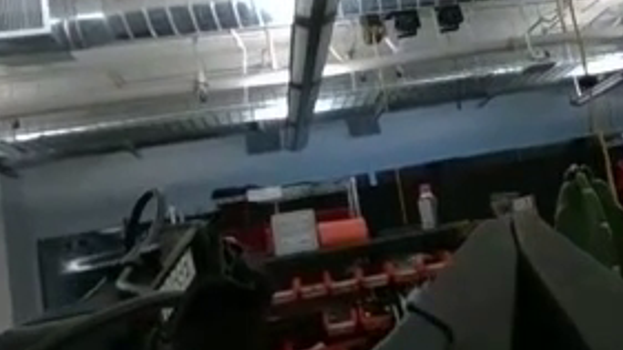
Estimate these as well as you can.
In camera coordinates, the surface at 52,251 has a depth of 5.08 metres.
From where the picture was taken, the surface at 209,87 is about 4.81 metres away.
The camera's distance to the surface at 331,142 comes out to 5.07 metres.
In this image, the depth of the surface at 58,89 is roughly 4.81 metres.
